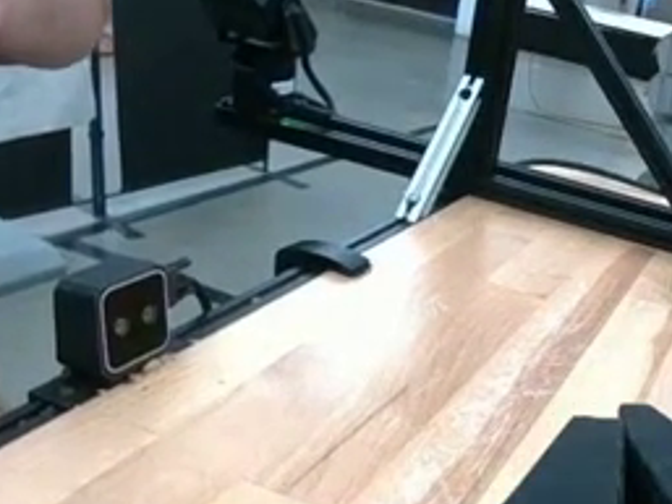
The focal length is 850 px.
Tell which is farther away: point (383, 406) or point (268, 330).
point (268, 330)

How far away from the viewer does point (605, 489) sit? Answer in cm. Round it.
8 cm

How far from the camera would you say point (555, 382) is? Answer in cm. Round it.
47 cm

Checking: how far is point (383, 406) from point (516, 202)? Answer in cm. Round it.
38 cm

